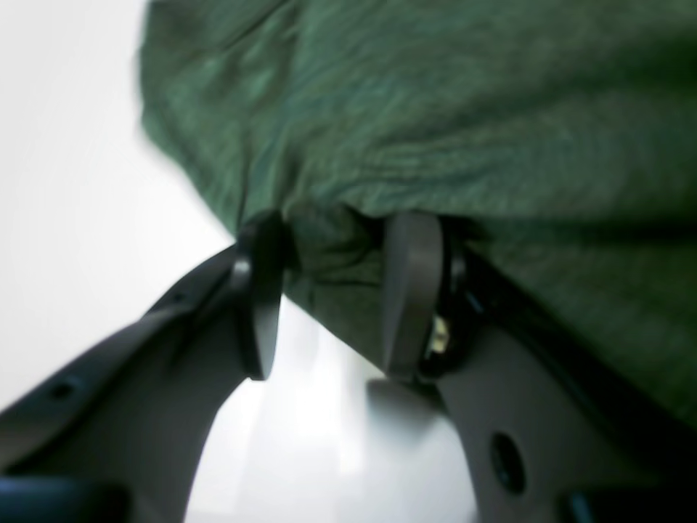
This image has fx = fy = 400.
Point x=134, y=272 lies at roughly 156mm from the camera.
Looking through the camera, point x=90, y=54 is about 173mm away.
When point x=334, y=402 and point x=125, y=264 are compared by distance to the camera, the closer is point x=334, y=402.
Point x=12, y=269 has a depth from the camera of 180mm.
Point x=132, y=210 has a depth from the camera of 158mm.
